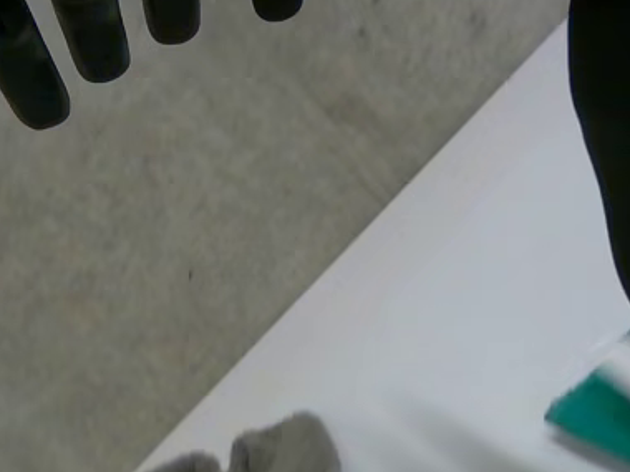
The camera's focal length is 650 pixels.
Find the depth of the spot at (90, 255). Tell me briefly.
=> I'd say 62.7 cm.
Please tell me the depth of the spot at (327, 191) as seen from the camera. Tell me briefly.
=> Somewhere near 69.9 cm.
Note to self: check how much farther the spot at (483, 19) is from the camera than the spot at (105, 368). Tell me briefly.
=> Estimated 10.9 cm.
What depth would a depth sensor at the camera report for the spot at (514, 141)? Tell me briefly.
=> Approximately 58.5 cm.
